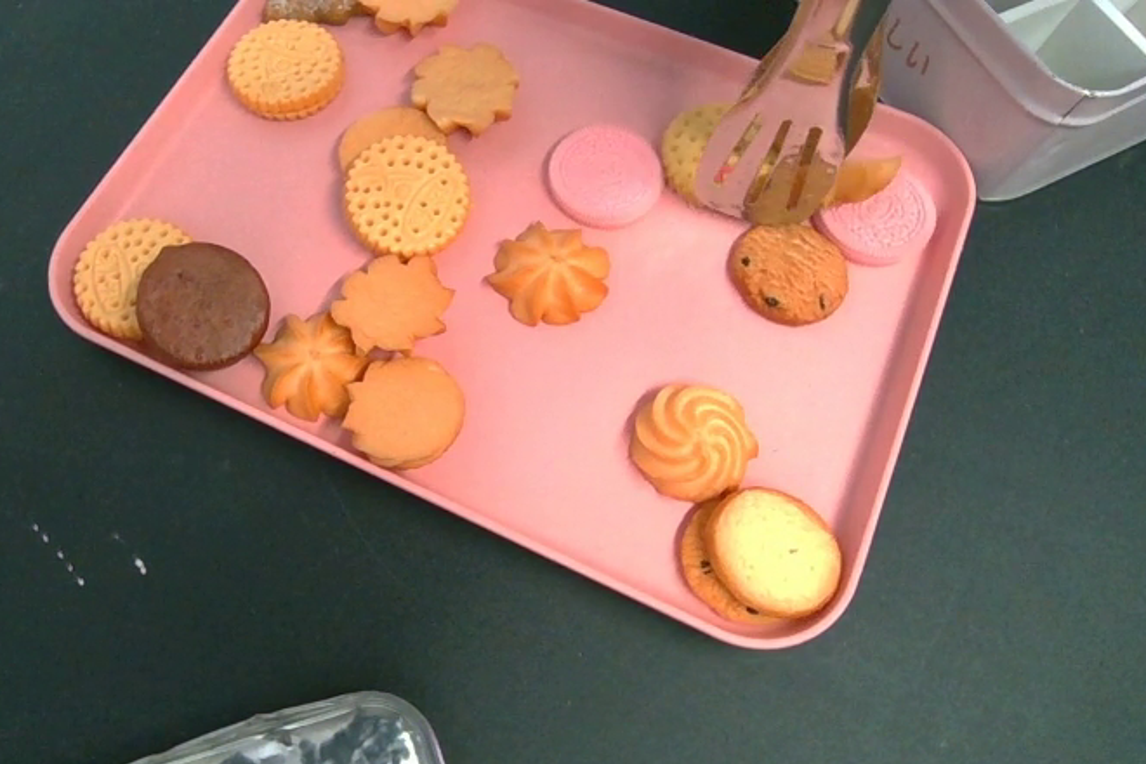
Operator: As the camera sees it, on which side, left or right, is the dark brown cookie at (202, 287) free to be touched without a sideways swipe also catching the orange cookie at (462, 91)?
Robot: left
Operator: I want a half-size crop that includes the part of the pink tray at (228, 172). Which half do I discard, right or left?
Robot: right
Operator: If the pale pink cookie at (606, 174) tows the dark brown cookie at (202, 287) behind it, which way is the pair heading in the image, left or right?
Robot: right
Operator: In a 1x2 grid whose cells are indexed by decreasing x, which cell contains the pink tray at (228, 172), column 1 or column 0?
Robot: column 1
